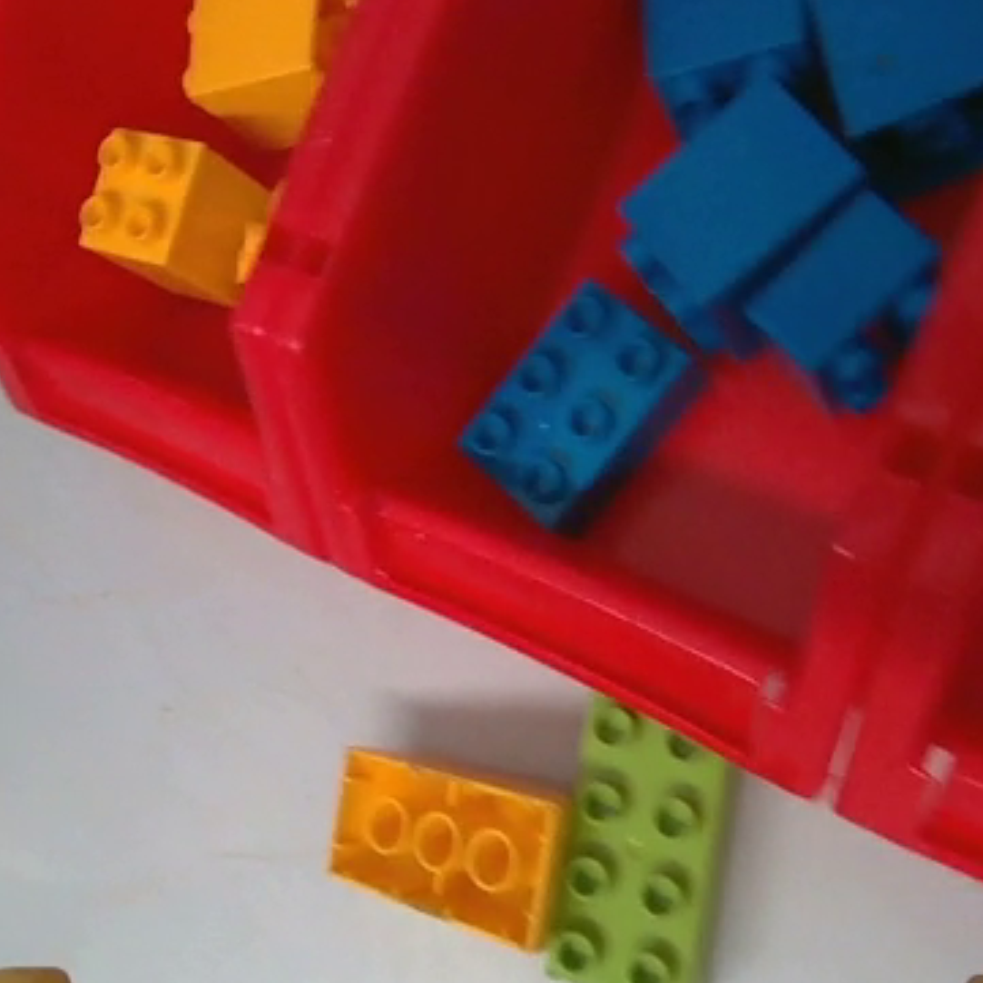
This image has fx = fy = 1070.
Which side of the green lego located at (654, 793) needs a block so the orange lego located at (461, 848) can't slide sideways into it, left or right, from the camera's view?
left
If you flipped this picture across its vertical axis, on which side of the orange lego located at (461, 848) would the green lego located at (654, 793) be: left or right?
left
